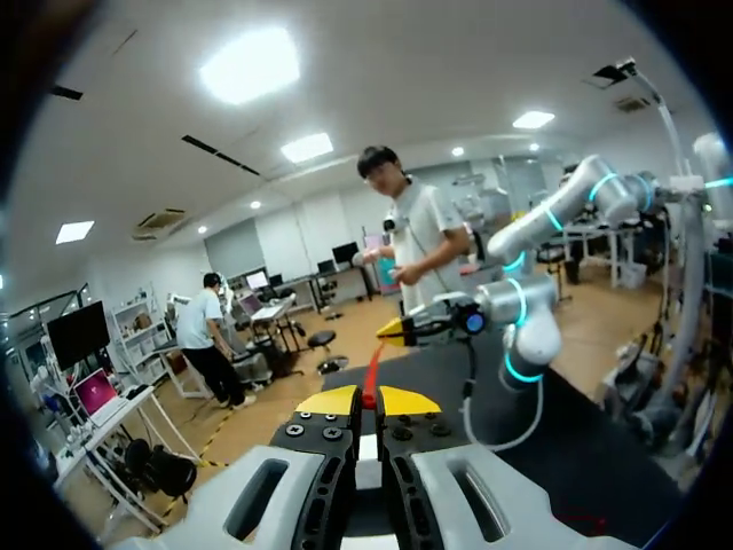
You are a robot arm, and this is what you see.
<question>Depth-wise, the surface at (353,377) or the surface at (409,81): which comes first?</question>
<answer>The surface at (353,377) is the nearer one.</answer>
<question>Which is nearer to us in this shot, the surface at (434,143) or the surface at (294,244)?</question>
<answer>It looks like the surface at (434,143) is nearer.</answer>
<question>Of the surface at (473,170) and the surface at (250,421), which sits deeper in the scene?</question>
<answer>That's the surface at (473,170).</answer>
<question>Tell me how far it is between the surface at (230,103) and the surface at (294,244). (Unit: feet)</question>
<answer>approx 12.9 feet</answer>
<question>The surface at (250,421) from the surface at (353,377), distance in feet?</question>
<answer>They're about 5.5 feet apart.</answer>
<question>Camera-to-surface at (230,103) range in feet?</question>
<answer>Looks like 4.2 feet.</answer>
